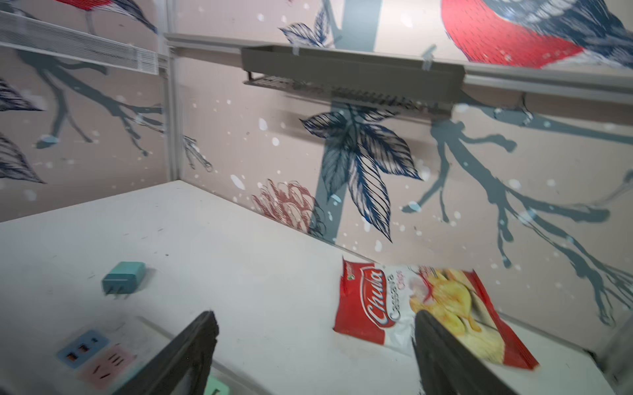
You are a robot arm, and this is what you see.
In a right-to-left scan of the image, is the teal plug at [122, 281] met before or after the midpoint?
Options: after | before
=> after
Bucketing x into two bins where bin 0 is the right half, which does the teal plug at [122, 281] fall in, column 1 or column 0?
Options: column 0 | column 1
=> column 1
